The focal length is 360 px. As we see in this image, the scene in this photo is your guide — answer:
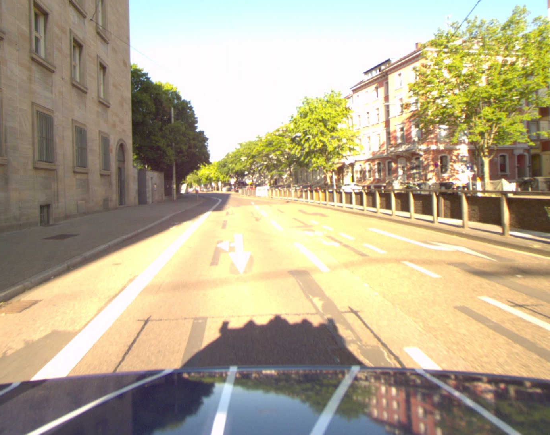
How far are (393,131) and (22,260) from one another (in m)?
44.8

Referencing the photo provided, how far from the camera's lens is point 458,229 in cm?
1098

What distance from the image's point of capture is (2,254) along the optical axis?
809cm

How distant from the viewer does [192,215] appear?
67.0 feet

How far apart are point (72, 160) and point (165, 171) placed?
2616 cm

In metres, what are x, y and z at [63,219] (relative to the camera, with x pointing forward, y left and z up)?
(14.55, 9.06, -0.09)

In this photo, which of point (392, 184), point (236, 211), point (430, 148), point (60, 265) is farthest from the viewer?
point (392, 184)

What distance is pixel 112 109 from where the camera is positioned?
2068 centimetres

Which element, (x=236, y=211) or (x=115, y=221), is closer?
(x=115, y=221)

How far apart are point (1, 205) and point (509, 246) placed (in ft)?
45.0

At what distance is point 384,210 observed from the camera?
15.4 meters

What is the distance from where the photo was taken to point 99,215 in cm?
1823

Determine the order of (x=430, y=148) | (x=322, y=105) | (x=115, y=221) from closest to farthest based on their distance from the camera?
(x=115, y=221) < (x=430, y=148) < (x=322, y=105)

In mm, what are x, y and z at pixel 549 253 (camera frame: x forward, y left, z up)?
(7361, -4956, -617)

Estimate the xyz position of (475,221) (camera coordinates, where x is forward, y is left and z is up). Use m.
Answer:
(10.01, -5.08, -0.05)

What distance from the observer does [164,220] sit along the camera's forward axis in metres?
17.3

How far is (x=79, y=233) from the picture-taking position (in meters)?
12.1

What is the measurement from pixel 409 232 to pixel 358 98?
4743 centimetres

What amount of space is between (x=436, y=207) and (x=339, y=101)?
42508 mm

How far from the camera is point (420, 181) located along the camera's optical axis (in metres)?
37.3

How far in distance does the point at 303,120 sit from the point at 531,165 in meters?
26.5

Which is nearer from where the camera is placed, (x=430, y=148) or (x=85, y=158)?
(x=85, y=158)
